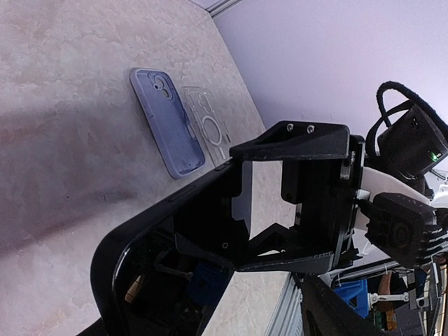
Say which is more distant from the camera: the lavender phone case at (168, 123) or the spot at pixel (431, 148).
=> The lavender phone case at (168, 123), by depth.
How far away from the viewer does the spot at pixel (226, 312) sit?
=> I'd say 28.5 cm.
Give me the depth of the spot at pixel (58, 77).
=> I'd say 19.2 cm.
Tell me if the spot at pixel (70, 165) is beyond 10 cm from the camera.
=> yes
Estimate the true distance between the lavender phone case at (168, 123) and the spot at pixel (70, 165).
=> Roughly 15.2 cm.
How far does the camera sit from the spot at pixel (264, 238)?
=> Around 19.7 cm.
